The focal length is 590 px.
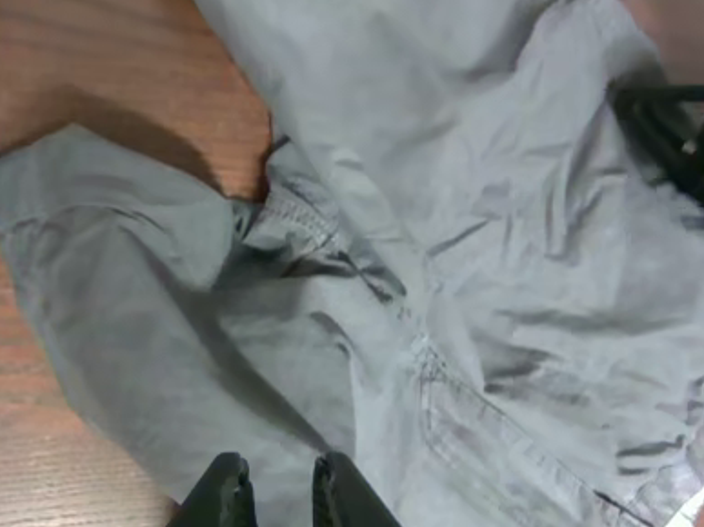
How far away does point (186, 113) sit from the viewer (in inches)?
12.24

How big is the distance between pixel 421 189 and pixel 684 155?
0.160 m

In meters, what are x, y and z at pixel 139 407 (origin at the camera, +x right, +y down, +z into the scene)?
(-0.094, 0.064, 0.250)

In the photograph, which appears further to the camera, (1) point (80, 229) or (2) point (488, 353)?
(2) point (488, 353)

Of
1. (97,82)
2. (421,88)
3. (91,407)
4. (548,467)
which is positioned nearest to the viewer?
(91,407)

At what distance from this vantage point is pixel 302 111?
1.014 feet

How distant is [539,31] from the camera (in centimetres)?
36.8

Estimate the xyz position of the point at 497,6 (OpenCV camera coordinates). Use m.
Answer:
(0.085, -0.154, 0.366)

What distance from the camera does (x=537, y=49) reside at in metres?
0.369

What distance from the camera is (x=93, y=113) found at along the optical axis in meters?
0.292

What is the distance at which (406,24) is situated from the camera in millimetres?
338

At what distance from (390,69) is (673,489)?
320mm

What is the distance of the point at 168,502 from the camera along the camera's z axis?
286 mm

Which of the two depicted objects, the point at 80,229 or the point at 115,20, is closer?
the point at 80,229

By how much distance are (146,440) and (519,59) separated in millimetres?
296

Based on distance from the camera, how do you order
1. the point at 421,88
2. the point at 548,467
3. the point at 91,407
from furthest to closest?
the point at 548,467 > the point at 421,88 > the point at 91,407

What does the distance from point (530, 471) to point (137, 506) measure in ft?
0.736

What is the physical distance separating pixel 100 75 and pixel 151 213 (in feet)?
0.285

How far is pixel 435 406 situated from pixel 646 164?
0.693 feet

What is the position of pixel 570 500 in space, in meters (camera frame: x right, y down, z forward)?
(0.130, 0.143, 0.370)

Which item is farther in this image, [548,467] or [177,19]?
[548,467]

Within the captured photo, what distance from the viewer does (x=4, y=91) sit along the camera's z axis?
27.5cm

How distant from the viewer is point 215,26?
0.298 m
